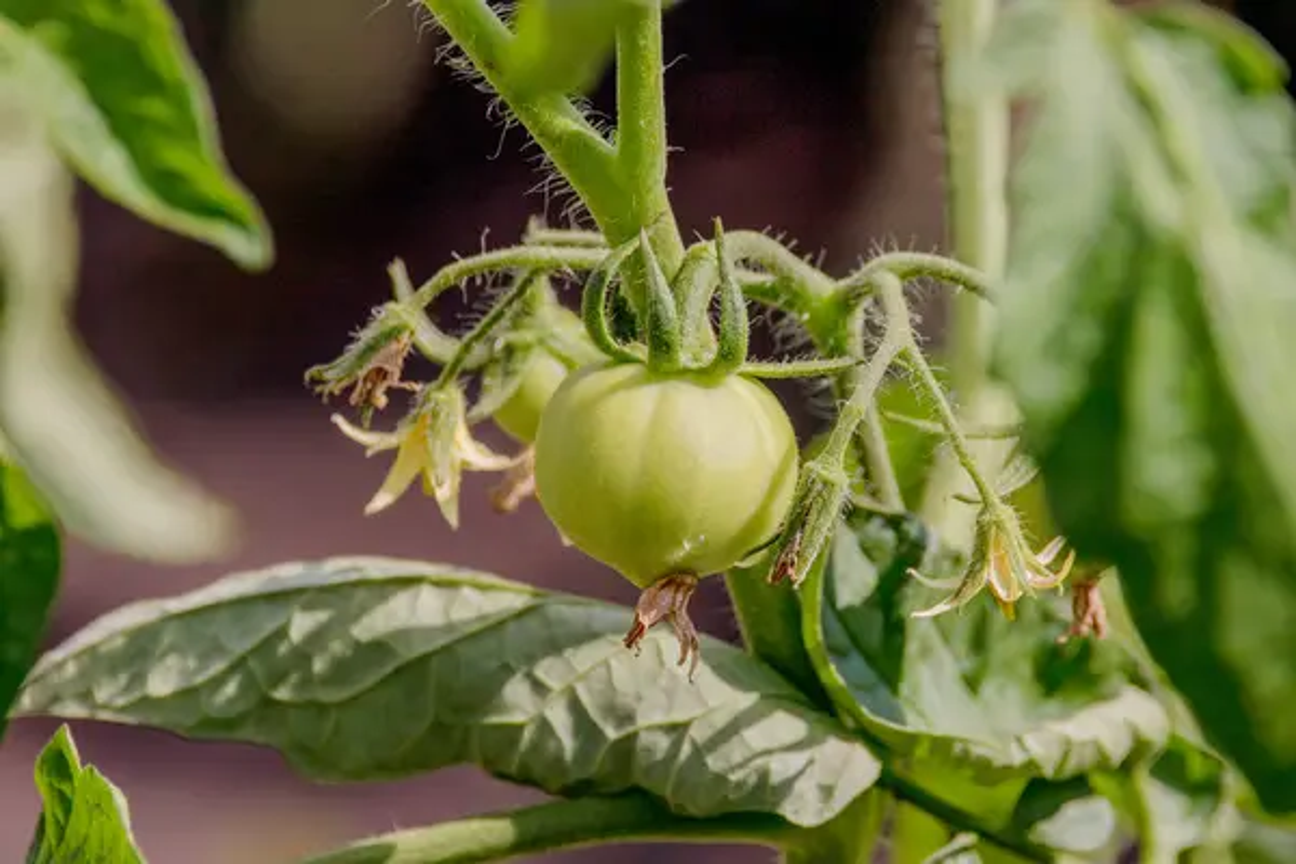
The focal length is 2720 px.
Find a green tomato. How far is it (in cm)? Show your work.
Location: (664, 469)
Edges: (536, 456), (795, 482)
Size in pixels = √((795 − 536)² + (482 − 456)²) = 260 px
Real size ≈ 2.8 cm
Depth = focal length × real size ÷ size in pixels = 2720 × 2.8 ÷ 260 = 29.3 cm
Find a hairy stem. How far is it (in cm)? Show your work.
Location: (506, 262)
Edges: (407, 301), (605, 251)
Size in pixels = √((605 − 407)² + (301 − 251)²) = 204 px
Real size ≈ 2.4 cm
Depth = focal length × real size ÷ size in pixels = 2720 × 2.4 ÷ 204 = 32.0 cm
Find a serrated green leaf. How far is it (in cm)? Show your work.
Location: (454, 687)
Edges: (59, 649), (875, 765)
Size in pixels = √((875 − 59)² + (765 − 649)²) = 824 px
Real size ≈ 10.8 cm
Depth = focal length × real size ÷ size in pixels = 2720 × 10.8 ÷ 824 = 35.7 cm
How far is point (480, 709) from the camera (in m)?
0.352
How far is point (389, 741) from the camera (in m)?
0.354
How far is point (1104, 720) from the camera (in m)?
0.344
